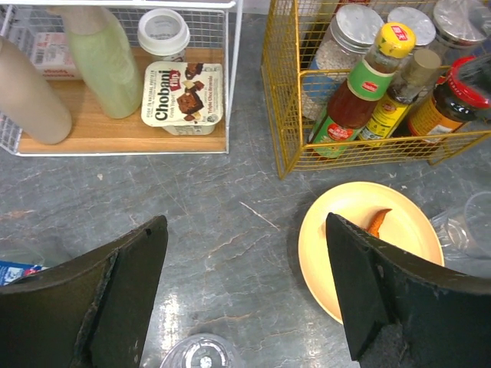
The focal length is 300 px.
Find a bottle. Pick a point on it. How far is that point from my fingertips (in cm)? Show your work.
Where the fingertips would meet: pixel (245, 224), depth ≈ 14.9 cm
Bottle: pixel (350, 107), depth ≈ 31.9 cm
Forward = object depth - fingertip depth = 31.9 - 14.9 = 17.0 cm
Right of the fingertips ≈ 10.9 cm
Down from the fingertips ≈ -10.1 cm
Distance = √(forward² + right² + down²) = √(17.0² + 10.9² + (-10.1)²) = 22.6 cm
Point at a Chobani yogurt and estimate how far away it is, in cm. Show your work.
Pixel: (182, 92)
Opposite edges: (181, 134), (184, 62)
Apparent span = √((184 - 181)² + (134 - 62)²) = 72 px
Real span ≈ 10.6 cm
Distance = focal length · real span / apparent span = 300 · 10.6 / 72 = 44.2 cm
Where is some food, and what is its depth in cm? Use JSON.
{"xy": [379, 218], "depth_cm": 42.2}
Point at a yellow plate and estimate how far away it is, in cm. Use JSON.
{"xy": [406, 228], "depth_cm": 43.1}
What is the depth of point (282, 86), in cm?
40.7
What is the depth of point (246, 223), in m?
0.420
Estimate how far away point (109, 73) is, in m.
0.368
